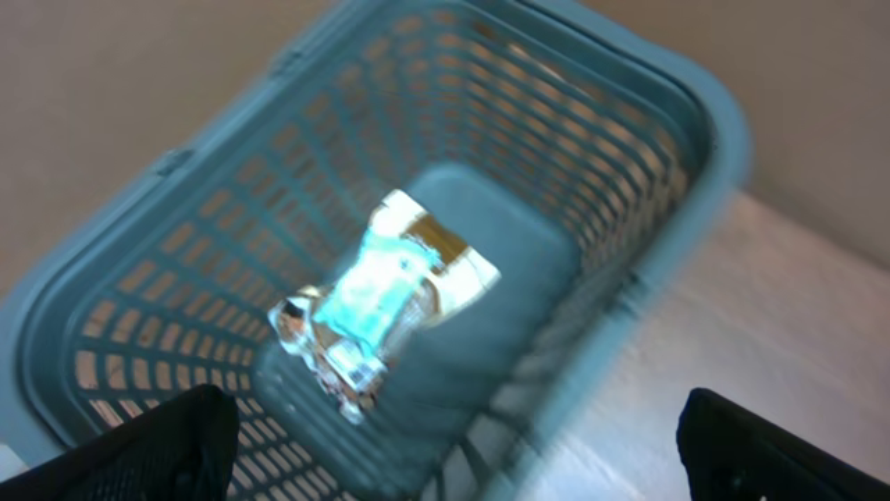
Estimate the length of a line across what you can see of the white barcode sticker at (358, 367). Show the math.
Real size ~ 5.4 cm
Opposite edges: (335, 343), (372, 381)
Size in pixels = sqrt((372 - 335)**2 + (381 - 343)**2) = 53 px
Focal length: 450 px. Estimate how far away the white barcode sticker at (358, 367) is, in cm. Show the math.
Depth = focal length * real size / size in pixels = 450 * 5.4 / 53 = 45.8 cm
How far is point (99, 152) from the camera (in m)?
0.598
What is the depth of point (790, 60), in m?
0.432
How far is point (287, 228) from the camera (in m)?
0.423
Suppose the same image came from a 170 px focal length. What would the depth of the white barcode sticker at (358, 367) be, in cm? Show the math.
Depth = focal length * real size / size in pixels = 170 * 5.4 / 53 = 17.3 cm
